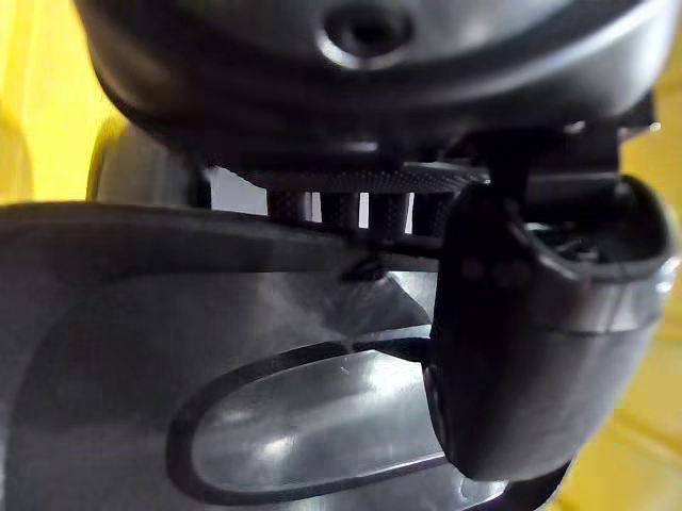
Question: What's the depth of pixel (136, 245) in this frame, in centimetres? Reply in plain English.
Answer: Looking through the camera, pixel (136, 245) is about 7.2 centimetres away.

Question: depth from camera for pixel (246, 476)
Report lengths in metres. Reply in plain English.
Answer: The range from the camera to pixel (246, 476) is 0.118 metres.

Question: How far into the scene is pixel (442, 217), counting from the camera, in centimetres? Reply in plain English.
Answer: The distance from the camera to pixel (442, 217) is 10.1 centimetres.

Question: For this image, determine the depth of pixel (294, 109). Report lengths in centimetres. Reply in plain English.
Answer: The camera sees pixel (294, 109) at a depth of 4.7 centimetres.

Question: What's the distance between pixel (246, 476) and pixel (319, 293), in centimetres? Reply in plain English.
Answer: Measured in 3D, the distance from pixel (246, 476) to pixel (319, 293) is 7.6 centimetres.

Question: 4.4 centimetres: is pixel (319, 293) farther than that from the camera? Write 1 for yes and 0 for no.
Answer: 1

